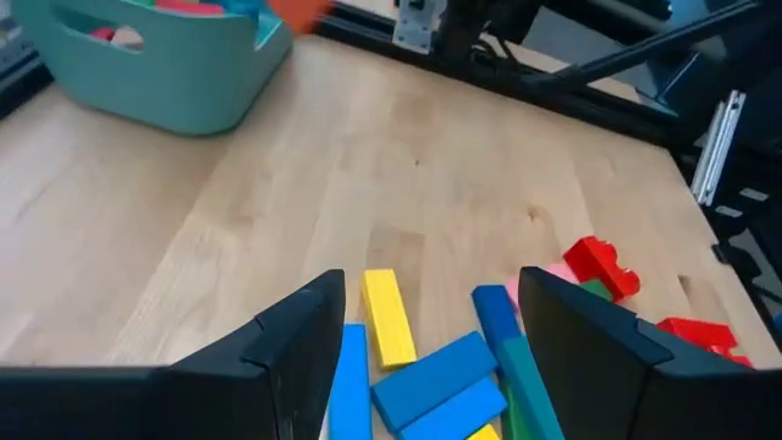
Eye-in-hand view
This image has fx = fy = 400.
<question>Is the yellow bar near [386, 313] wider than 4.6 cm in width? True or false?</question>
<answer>false</answer>
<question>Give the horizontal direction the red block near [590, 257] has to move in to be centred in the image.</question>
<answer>left</answer>
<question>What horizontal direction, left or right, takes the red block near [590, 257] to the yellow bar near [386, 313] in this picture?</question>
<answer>left</answer>
